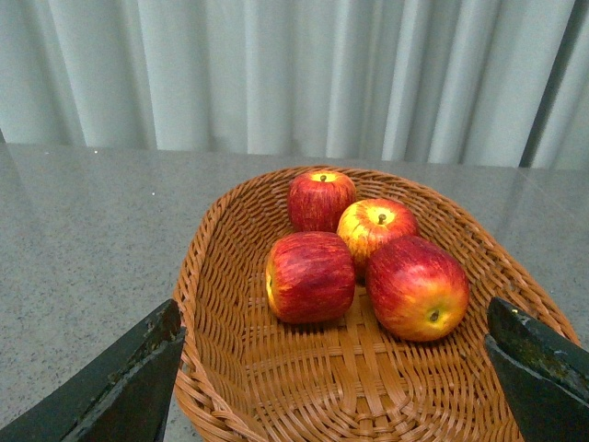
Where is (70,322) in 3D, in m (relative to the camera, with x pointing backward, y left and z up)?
(-0.296, 0.182, -0.078)

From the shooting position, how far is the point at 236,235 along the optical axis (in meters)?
0.347

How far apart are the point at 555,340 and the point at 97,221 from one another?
46.3 cm

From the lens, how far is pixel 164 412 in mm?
89

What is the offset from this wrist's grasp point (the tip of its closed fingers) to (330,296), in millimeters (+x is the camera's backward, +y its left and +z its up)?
(-155, -17, -27)

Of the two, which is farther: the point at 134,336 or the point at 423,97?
the point at 423,97

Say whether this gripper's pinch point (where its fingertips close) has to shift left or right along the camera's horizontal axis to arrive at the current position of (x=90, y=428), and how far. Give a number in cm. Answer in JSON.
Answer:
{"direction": "left", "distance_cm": 4.2}

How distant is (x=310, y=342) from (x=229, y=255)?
0.341 feet

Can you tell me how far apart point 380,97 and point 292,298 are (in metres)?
0.487

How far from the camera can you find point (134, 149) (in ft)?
2.201

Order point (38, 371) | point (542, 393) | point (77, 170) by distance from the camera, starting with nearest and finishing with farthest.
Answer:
point (542, 393), point (38, 371), point (77, 170)

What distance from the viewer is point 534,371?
0.079m

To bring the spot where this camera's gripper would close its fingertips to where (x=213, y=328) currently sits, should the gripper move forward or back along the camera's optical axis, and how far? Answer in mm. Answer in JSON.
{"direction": "forward", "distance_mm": 136}

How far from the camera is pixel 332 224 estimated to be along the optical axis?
345 millimetres

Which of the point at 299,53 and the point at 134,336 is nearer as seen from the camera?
the point at 134,336

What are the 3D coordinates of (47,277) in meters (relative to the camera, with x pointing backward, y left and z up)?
(-0.345, 0.234, -0.048)

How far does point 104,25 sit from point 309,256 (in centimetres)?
56.4

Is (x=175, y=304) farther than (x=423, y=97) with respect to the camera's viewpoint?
No

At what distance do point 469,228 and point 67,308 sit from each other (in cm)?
35.4

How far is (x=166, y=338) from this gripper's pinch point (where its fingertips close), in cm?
4.2

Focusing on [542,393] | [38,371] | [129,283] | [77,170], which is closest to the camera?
[542,393]

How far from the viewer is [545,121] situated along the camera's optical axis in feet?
2.047

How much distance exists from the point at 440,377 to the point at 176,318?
0.705 ft

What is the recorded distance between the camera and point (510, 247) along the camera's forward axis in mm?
414

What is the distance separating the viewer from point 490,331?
9.3cm

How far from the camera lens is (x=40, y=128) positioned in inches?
26.00

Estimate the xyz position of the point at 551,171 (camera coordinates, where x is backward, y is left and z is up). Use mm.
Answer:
(-628, -445, 95)
